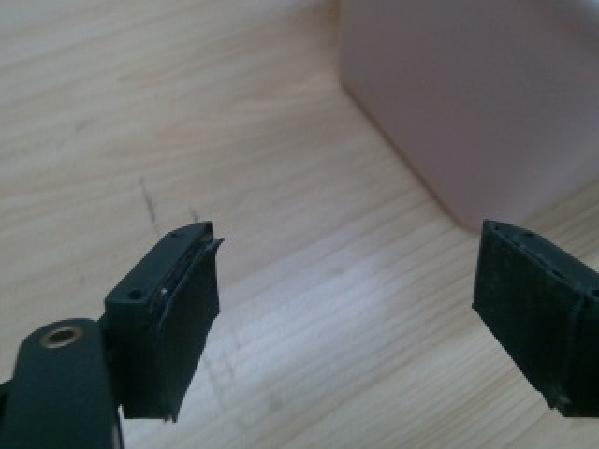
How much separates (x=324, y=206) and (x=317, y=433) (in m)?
0.111

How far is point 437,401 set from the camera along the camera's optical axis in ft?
0.588

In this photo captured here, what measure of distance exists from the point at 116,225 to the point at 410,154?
163mm

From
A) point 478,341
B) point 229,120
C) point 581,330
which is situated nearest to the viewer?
point 581,330

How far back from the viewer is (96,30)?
283 mm

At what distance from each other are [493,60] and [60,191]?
0.732 feet

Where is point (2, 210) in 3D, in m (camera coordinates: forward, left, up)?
(0.222, 0.161, 0.008)

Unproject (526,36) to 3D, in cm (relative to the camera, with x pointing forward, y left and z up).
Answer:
(13.5, -7.7, 6.4)

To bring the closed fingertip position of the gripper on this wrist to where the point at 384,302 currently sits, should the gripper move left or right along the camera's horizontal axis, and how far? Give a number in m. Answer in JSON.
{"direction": "right", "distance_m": 0.031}

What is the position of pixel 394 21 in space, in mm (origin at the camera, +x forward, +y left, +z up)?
(188, -44, 95)

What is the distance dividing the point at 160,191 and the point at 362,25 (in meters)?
0.141

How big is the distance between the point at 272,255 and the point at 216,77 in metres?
0.129

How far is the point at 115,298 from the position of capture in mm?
69

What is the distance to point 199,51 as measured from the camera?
27.4cm

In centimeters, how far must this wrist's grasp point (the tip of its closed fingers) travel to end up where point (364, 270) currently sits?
9.7

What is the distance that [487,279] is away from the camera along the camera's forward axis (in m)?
0.098

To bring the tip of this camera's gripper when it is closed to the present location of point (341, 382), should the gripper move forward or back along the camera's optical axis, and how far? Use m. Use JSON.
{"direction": "forward", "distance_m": 0.070}

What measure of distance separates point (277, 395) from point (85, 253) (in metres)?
0.122

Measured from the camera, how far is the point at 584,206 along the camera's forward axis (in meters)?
0.221

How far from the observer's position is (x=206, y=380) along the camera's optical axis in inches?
7.25

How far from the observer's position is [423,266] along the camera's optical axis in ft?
0.678

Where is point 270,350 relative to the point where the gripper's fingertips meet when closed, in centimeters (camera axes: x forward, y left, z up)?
(7.6, 2.5, -5.1)

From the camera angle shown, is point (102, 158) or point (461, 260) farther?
point (102, 158)

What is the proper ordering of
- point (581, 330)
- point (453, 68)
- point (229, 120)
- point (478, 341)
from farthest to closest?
1. point (229, 120)
2. point (478, 341)
3. point (453, 68)
4. point (581, 330)

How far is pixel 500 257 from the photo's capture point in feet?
0.300

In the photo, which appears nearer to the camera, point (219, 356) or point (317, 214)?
point (219, 356)

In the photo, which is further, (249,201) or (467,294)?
(249,201)
